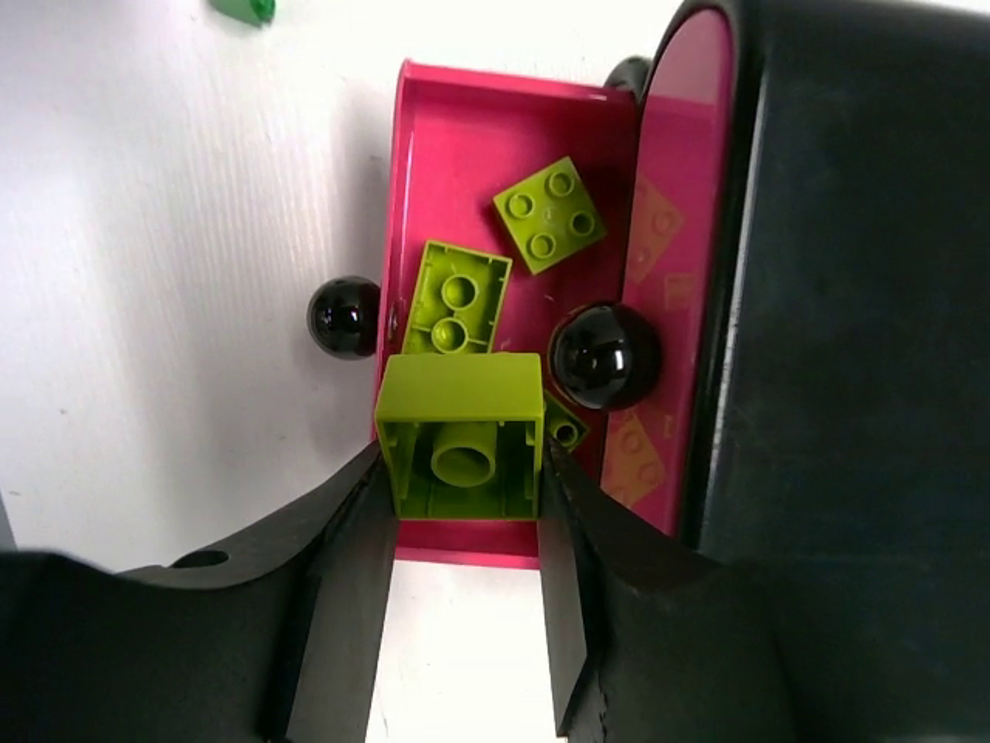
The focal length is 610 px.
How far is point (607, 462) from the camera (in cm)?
19.1
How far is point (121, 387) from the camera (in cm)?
28.9
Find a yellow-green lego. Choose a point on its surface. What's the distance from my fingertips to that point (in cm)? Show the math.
Where the fingertips would meet: at (469, 448), depth ~ 14.9 cm
Yellow-green lego: at (548, 212), depth ~ 21.9 cm
Ahead = object depth - fingertip depth = 21.9 - 14.9 = 7.0 cm
Right of the fingertips ~ 2.5 cm
Down from the fingertips ~ -7.7 cm
Straight-line distance = sqrt(ahead**2 + right**2 + down**2) = sqrt(7.0**2 + 2.5**2 + (-7.7)**2) = 10.7 cm
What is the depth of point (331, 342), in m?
0.210
